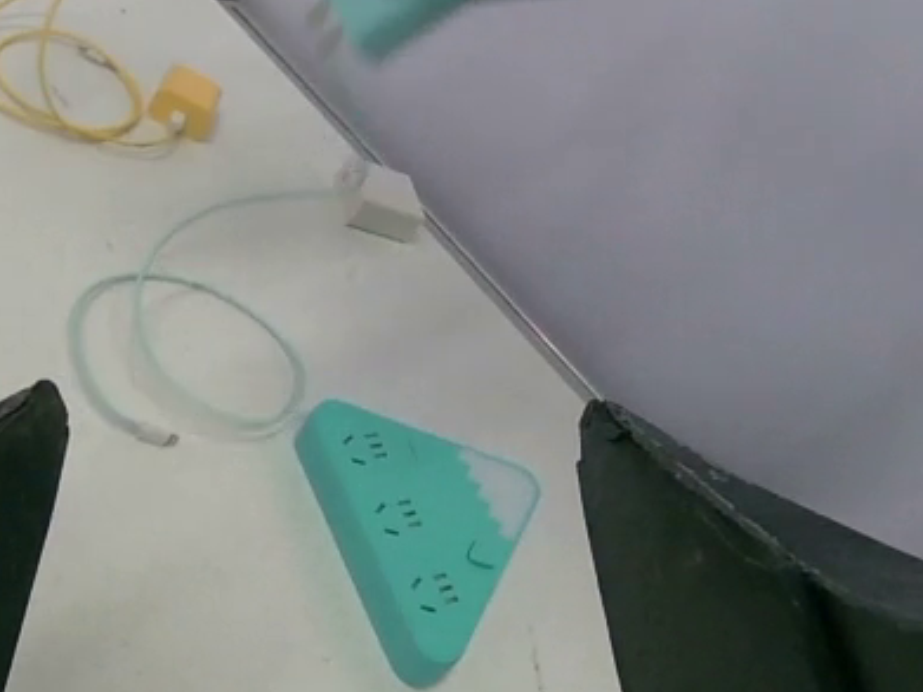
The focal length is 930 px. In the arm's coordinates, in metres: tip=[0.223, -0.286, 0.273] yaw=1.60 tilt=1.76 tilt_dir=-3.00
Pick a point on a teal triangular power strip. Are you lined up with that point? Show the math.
Teal triangular power strip: at (421, 549)
Going straight down, the gripper lands: below the picture
Error right in the picture ~ 0.171 m
Error up in the picture ~ 0.185 m
Picture right, in the arm's axes = (cos(yaw), sin(yaw)) = (cos(1.60), sin(1.60)) = (-0.029, 1.000)
Picture up, in the arm's axes = (-sin(yaw), cos(yaw)) = (-1.000, -0.029)
Move = error right * picture right + error up * picture up = 0.171 * (-0.029, 1.000) + 0.185 * (-1.000, -0.029) = (-0.190, 0.166) m
New position = tip + move = (0.223, -0.286) + (-0.190, 0.166) = (0.033, -0.120) m
Distance to move = sqrt((-0.190)**2 + 0.166**2) = 0.252 m
Lined up (within 0.02 m)? 0.252 >= 0.02, so no
